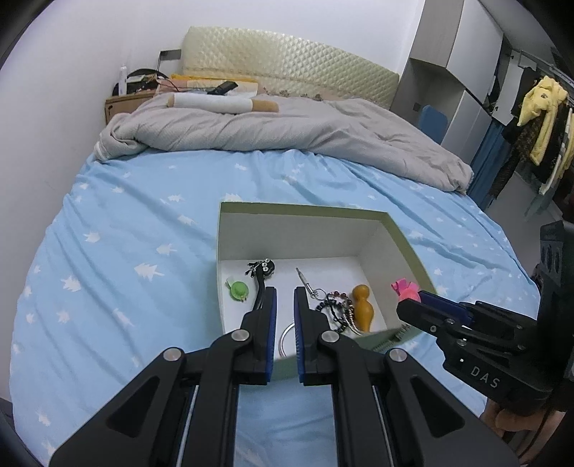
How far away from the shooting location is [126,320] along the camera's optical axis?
207 mm

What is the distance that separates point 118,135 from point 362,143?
28.52 inches

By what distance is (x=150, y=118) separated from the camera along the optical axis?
0.452 meters

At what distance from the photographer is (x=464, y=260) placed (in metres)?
0.443

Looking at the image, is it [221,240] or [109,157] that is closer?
[221,240]

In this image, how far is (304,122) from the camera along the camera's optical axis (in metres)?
0.613

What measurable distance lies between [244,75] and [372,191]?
131.0cm

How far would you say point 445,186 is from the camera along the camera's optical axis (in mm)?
772

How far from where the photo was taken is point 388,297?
29.4cm

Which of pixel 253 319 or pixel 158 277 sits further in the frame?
pixel 158 277

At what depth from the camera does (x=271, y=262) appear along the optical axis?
310 mm

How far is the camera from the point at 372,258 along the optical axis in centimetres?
33.4

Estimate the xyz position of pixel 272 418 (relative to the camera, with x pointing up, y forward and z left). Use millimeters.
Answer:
(-192, 175, 12)

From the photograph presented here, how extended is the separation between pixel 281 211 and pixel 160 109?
1.879 feet

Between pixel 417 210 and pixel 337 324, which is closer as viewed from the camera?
pixel 337 324

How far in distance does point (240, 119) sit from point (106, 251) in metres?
0.483

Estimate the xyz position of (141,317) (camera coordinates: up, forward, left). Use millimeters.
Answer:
(-99, 217, 174)
